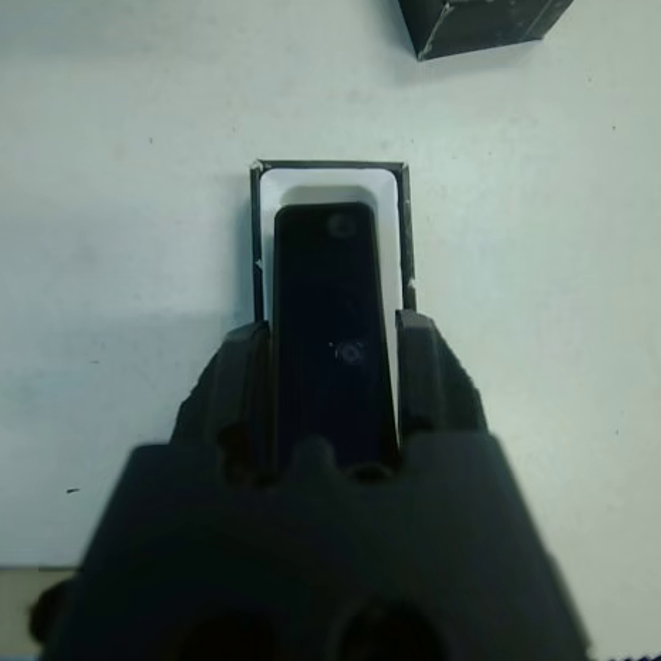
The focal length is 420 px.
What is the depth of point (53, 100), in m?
0.14
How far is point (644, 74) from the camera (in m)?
0.18
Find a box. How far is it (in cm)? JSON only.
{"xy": [455, 14], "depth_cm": 14.3}
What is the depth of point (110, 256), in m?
0.14
